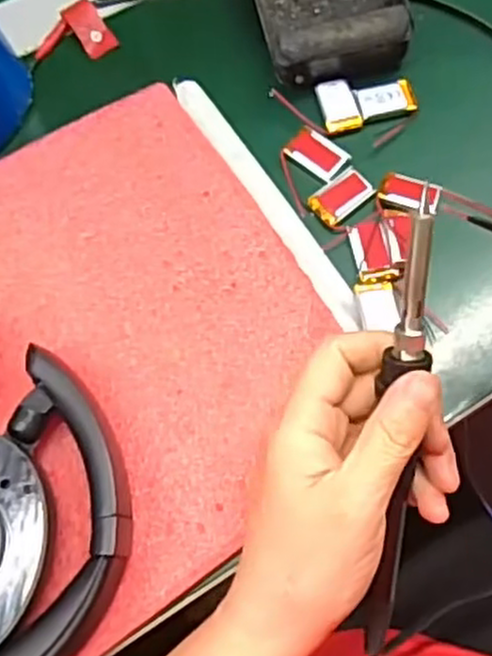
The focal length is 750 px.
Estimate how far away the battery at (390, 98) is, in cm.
40.6
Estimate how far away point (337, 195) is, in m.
0.384
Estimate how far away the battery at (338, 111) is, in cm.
40.6
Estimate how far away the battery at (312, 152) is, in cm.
39.5
